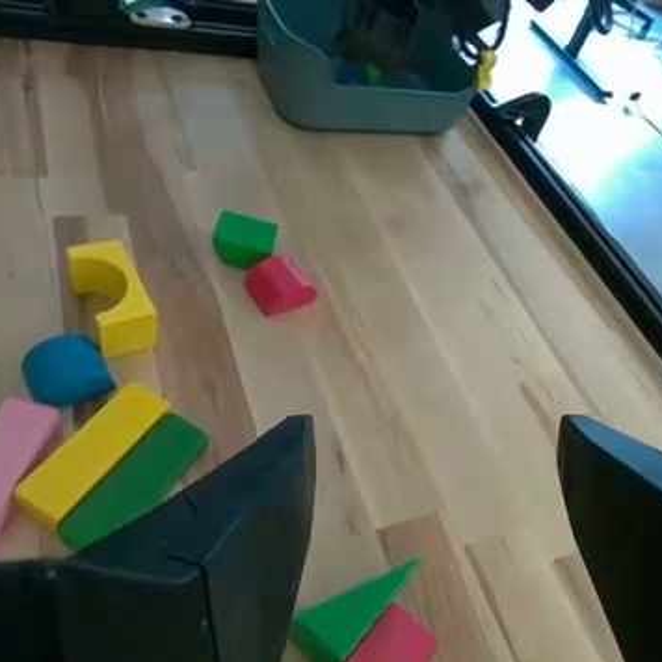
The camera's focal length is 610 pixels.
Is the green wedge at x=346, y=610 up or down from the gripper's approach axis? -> Down
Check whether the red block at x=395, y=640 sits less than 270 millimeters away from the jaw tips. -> Yes
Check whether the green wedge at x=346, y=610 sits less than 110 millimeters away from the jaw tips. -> No
